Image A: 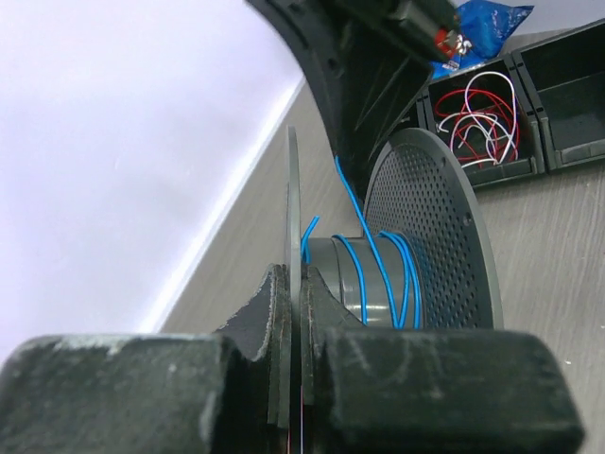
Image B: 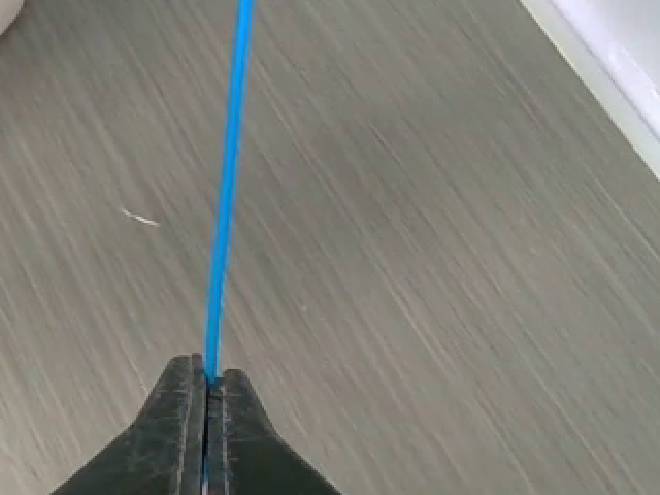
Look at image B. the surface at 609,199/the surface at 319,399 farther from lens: surface at 609,199
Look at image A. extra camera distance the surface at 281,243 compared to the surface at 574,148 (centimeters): 20.1
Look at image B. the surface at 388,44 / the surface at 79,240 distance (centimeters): 25.8
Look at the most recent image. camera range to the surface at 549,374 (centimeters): 49.4
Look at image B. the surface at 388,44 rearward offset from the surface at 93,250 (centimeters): 11.3
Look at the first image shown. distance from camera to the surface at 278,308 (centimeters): 9.9
